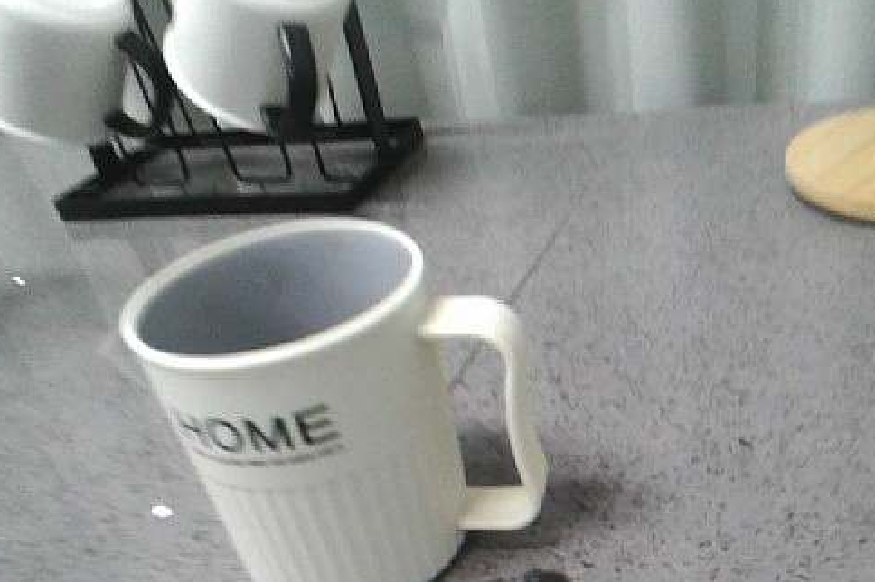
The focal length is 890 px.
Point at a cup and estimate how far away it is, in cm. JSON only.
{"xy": [282, 371], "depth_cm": 21.1}
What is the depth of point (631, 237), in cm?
46.0
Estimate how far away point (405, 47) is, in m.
0.663
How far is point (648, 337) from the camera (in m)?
0.378
